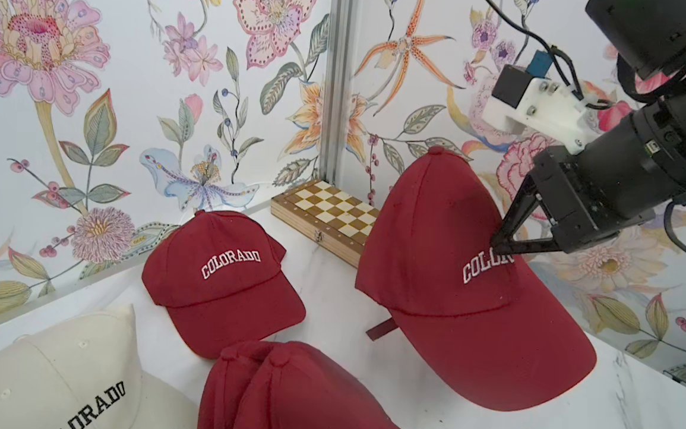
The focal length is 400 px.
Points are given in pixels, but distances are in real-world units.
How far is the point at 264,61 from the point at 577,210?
561 millimetres

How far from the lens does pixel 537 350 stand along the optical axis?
34.1 centimetres

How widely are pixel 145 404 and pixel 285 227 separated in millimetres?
359

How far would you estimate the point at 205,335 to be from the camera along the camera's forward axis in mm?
465

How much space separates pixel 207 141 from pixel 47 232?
0.875 ft

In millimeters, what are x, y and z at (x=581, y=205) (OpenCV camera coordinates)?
(154, -5, 272)

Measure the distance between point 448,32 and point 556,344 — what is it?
0.482m

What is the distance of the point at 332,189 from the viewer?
29.89 inches

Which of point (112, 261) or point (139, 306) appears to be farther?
point (112, 261)

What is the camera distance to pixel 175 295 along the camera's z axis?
493mm

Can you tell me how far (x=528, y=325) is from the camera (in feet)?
1.142

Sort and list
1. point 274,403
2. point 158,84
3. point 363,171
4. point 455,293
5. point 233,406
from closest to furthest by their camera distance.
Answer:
1. point 274,403
2. point 233,406
3. point 455,293
4. point 158,84
5. point 363,171

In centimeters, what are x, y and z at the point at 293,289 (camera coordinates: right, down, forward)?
(-7.1, 9.9, 55.9)

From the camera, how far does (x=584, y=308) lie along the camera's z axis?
0.632m

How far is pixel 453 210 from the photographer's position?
368 millimetres

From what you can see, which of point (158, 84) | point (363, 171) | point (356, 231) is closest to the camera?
point (158, 84)

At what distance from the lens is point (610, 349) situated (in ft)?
1.796

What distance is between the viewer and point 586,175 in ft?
0.950

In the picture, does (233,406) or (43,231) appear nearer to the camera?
(233,406)

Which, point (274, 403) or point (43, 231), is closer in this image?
point (274, 403)

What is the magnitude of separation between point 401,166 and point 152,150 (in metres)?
0.442

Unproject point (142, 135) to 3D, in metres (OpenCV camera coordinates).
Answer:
(-0.298, -0.108, 0.578)

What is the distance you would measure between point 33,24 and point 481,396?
1.917 feet
